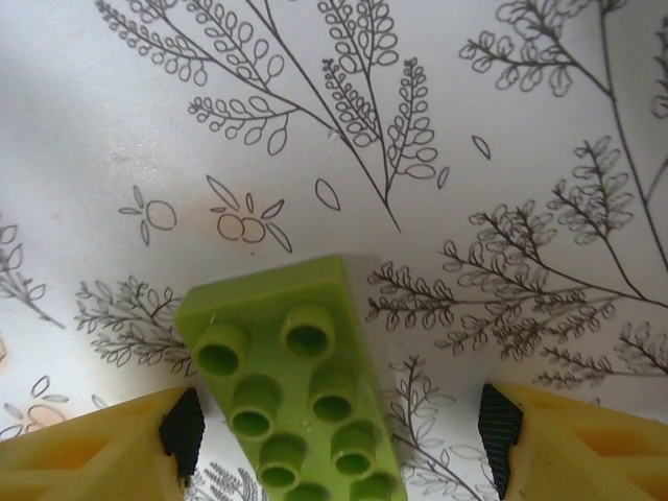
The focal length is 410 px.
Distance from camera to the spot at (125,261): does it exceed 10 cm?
Nope.
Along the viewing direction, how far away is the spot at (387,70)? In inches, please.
That's 2.5 in.
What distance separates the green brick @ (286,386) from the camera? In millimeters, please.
I'd say 79 mm.
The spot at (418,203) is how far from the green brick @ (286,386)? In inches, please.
approx 1.7 in
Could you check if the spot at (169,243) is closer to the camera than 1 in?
Nope.
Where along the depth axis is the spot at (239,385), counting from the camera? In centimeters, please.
Close to 7.9 cm.
